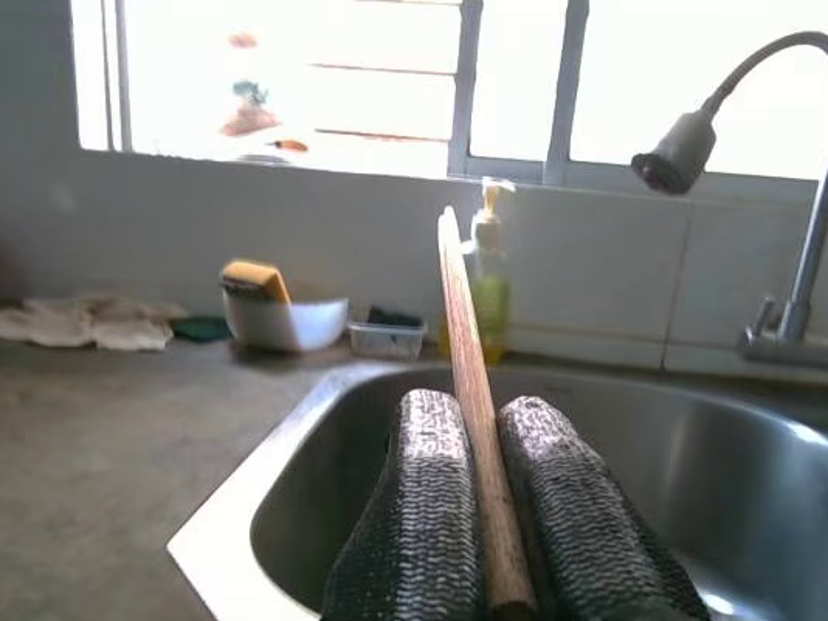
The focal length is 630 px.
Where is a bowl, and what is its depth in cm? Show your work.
Location: (275, 325)
Endpoints: (227, 320), (344, 326)
Size in the image = sqrt((344 - 227)^2 + (326 - 320)^2) = 117 px
True size: about 12.1 cm
Distance from the camera = focal length * true size / size in the image = 630 * 12.1 / 117 = 65.2 cm
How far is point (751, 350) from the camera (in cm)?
59.0
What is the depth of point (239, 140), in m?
0.908
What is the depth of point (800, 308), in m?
0.580
